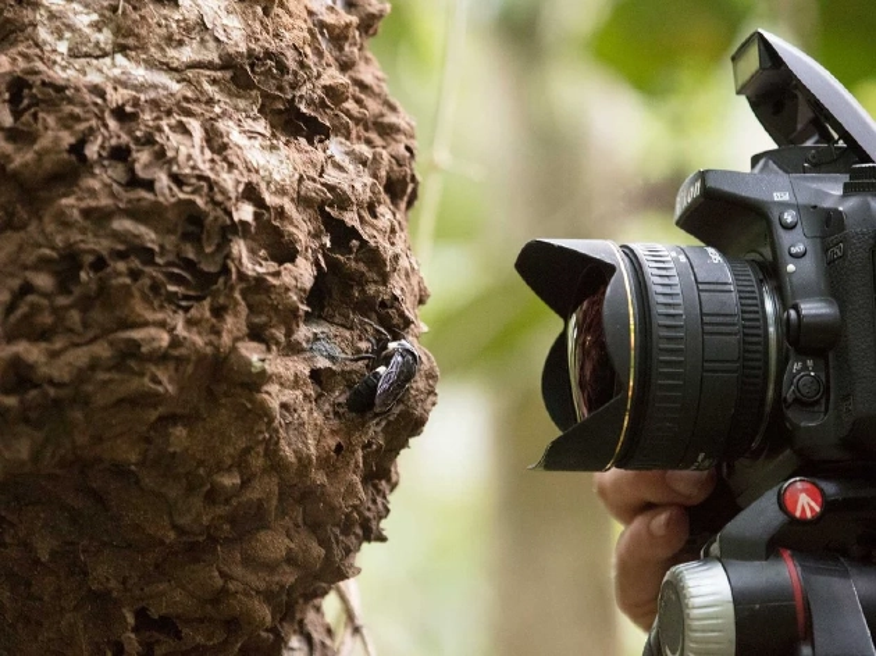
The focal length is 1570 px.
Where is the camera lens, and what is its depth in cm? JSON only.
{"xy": [676, 356], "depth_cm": 50.9}
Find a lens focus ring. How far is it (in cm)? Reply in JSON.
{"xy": [665, 362], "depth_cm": 50.9}
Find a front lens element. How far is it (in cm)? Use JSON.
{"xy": [590, 355], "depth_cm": 52.8}
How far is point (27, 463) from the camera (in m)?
0.444
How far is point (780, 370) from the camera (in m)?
0.515
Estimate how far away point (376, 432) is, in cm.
50.6
